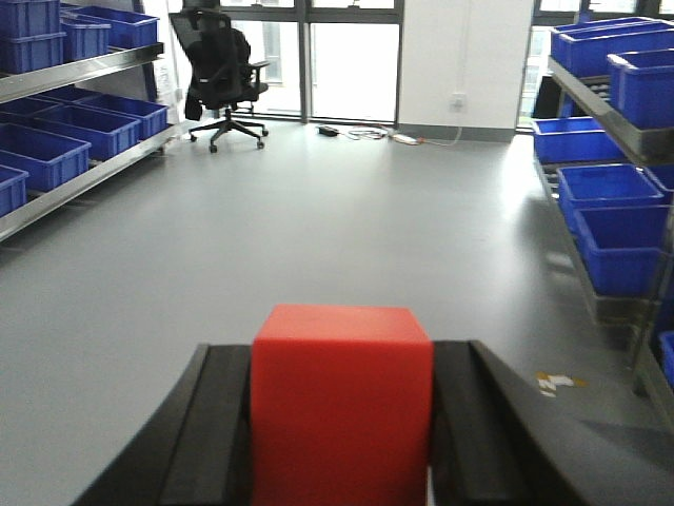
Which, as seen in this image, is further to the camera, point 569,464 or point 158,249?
point 158,249

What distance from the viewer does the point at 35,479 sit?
46.62 inches

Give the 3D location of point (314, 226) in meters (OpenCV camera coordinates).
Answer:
(-0.108, -0.047, 2.527)

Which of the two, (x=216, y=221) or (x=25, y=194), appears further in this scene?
(x=216, y=221)

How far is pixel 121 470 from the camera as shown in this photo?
72 mm

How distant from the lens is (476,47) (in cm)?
292.7

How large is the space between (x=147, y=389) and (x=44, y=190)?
1193 millimetres

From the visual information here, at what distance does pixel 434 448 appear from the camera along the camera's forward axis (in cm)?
9.1

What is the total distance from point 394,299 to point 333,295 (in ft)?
0.941

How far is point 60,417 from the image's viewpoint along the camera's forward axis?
4.478 feet

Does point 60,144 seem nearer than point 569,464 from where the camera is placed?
No

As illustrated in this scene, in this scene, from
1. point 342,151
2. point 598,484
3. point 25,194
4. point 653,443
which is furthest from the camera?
point 342,151

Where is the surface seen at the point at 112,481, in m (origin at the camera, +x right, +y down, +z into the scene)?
(-0.030, 0.033, 0.070)

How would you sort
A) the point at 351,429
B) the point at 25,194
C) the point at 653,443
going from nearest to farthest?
1. the point at 351,429
2. the point at 653,443
3. the point at 25,194

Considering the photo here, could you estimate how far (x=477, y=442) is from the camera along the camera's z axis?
8.1 centimetres

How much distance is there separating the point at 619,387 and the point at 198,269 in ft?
5.349

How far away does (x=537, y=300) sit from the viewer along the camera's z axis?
1.893 metres

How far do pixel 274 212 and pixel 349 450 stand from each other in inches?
108.61

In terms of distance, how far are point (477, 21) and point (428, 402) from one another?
3332 mm

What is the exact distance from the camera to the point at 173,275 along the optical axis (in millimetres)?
2217

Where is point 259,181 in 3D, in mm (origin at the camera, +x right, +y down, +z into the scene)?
(-467, -328, 3164)

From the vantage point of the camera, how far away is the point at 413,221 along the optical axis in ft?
8.291

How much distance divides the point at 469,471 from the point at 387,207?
266.9 centimetres
